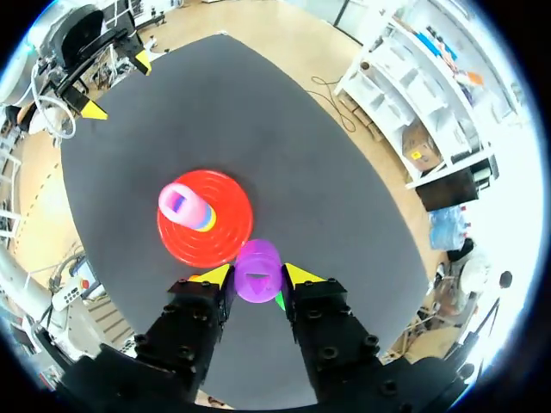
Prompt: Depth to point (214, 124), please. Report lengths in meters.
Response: Roughly 0.349 m.

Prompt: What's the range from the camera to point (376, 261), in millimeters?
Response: It's roughly 352 mm from the lens.

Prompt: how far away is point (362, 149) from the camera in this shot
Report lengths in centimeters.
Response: Maybe 128.5 cm.

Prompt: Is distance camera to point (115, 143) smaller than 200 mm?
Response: No

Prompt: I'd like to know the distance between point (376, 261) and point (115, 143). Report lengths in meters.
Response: I'd say 0.675 m.

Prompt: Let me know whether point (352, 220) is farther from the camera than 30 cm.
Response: Yes

